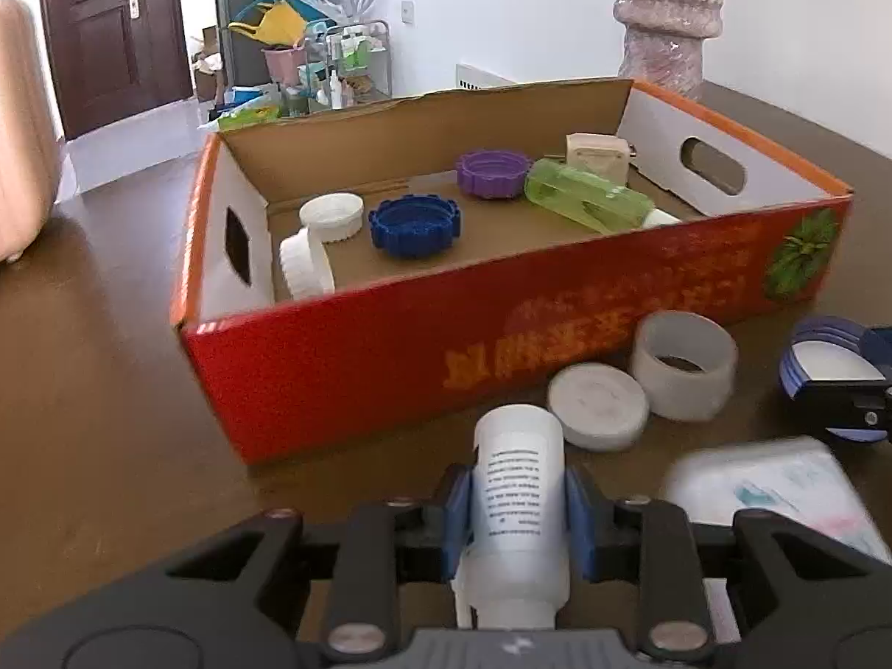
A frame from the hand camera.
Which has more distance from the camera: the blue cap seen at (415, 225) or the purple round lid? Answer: The purple round lid
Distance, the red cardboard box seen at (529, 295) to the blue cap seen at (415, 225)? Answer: 13.0 cm
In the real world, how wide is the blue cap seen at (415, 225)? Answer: 5.1 cm
